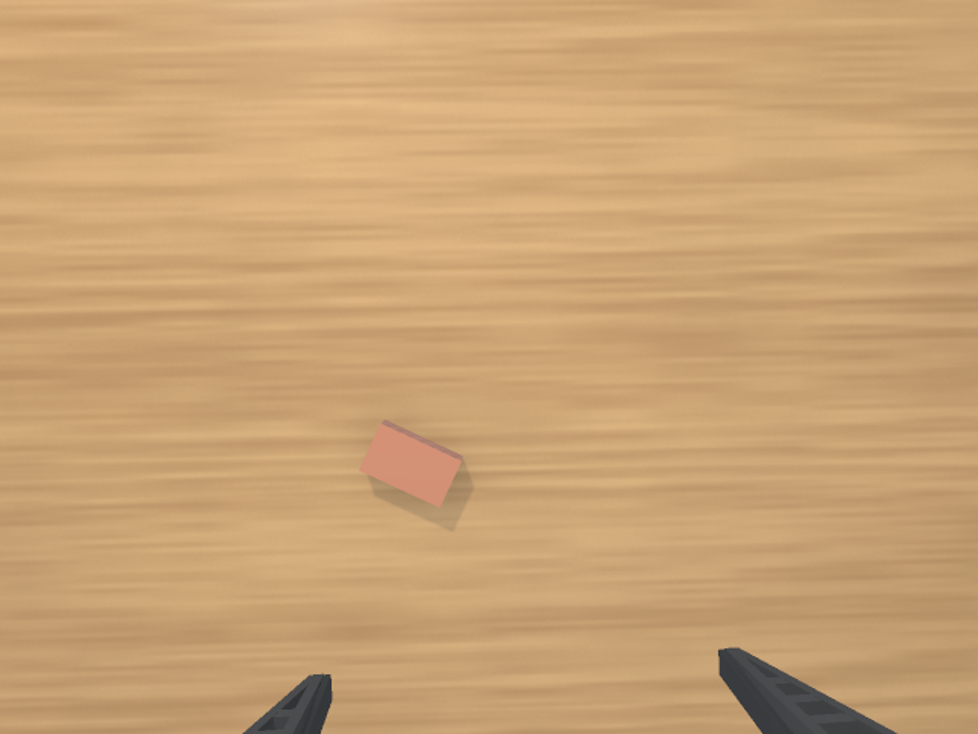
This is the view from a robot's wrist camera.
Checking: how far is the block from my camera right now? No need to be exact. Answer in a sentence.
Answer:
Its depth is about 20 centimeters.
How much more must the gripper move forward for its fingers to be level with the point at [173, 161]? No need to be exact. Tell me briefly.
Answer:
9 centimeters ahead.
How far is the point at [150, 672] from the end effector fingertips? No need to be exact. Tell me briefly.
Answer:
About 16 centimeters from the point at [150, 672].
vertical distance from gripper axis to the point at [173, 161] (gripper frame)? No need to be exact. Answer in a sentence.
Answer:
Nudge it 13 centimeters up.
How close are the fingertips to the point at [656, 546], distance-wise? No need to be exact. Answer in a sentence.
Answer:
The gap is 10 centimeters.
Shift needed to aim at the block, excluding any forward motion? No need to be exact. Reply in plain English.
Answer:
3 centimeters left and 3 centimeters up to line up with the block.
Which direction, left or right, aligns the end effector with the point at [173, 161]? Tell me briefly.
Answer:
Left, as far as I can tell.
